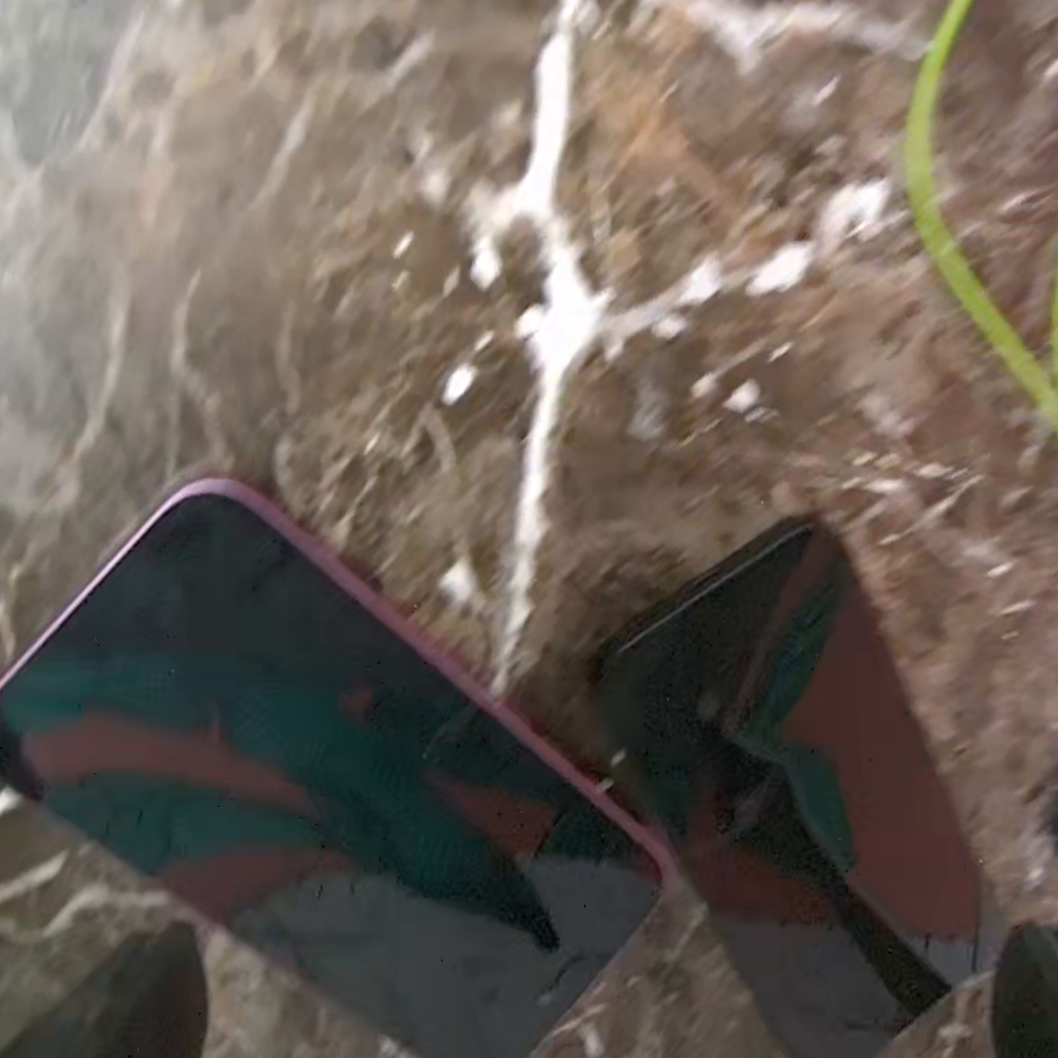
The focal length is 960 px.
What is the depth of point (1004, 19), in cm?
21.8
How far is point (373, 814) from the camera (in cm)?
20.9
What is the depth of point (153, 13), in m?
0.168
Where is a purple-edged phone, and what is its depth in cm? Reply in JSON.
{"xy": [234, 718], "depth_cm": 19.6}
